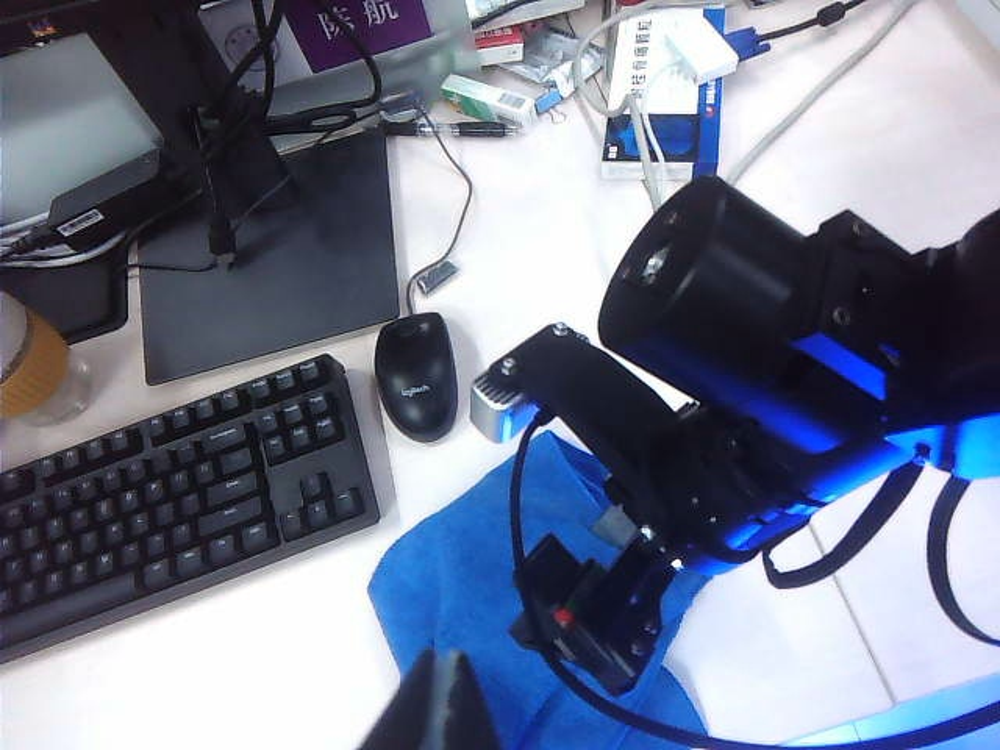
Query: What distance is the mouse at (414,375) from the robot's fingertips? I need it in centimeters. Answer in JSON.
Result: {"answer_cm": 44.1}
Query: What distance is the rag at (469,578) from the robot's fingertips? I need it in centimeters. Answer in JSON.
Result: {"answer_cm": 38.1}
